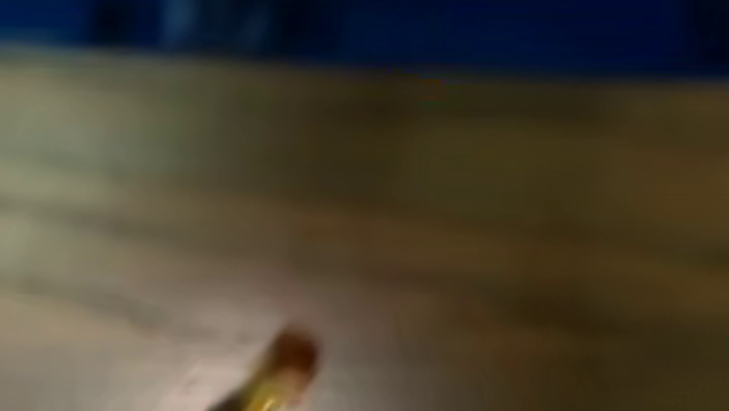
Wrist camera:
I'm checking: the spot at pixel (520,80) further than 3.7 in from the camera? -> yes
Could you work out the distance between the spot at pixel (550,164) and the spot at pixel (520,80)? -> 0.8 in
Can you measure the spot at pixel (178,205) to the spot at pixel (246,107)? -> 1.0 in
